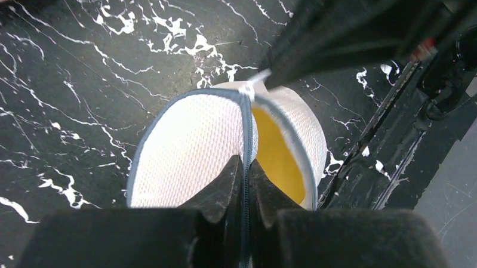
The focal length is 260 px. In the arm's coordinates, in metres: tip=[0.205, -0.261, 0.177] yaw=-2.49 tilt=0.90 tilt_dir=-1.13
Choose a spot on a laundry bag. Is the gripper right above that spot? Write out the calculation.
Laundry bag: pixel (229, 120)
Going straight down, the gripper lands at: (212, 144)
Error right in the picture ~ -0.009 m, ignoring height (the point only appears right of the landing spot because of the viewpoint)
Error up in the picture ~ 0.023 m
Picture right, in the arm's axes = (cos(yaw), sin(yaw)) = (cos(-2.49), sin(-2.49)) = (-0.795, -0.606)
Picture up, in the arm's axes = (-sin(yaw), cos(yaw)) = (0.606, -0.795)
Move = error right * picture right + error up * picture up = -0.009 * (-0.795, -0.606) + 0.023 * (0.606, -0.795) = (0.021, -0.013) m
Target = tip + move = (0.205, -0.261) + (0.021, -0.013) = (0.226, -0.274) m
Distance to move = sqrt(0.021**2 + (-0.013)**2) = 0.025 m
Lined up (within 0.02 m)? 0.025 >= 0.02, so no
